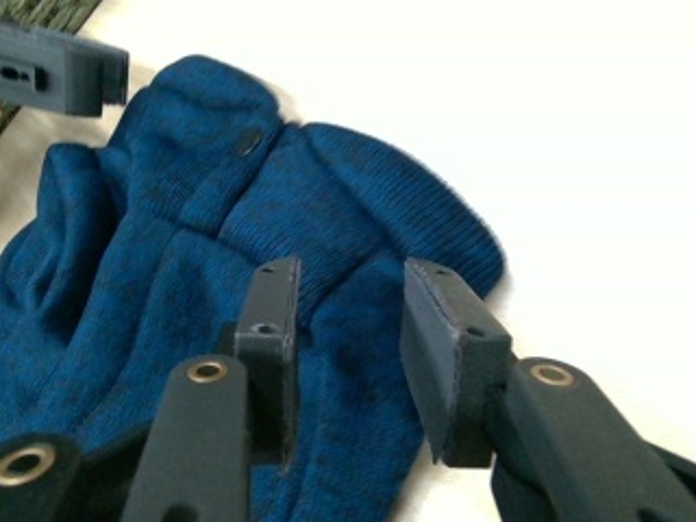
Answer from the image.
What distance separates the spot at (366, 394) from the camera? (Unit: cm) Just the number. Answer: 10.4
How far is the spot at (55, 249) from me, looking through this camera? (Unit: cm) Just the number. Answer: 17.1
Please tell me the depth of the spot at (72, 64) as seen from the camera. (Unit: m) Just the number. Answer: 0.157
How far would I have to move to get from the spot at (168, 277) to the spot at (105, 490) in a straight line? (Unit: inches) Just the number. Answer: 3.6
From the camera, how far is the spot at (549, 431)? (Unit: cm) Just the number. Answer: 5.8
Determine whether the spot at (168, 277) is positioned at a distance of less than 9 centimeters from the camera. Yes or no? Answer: No.
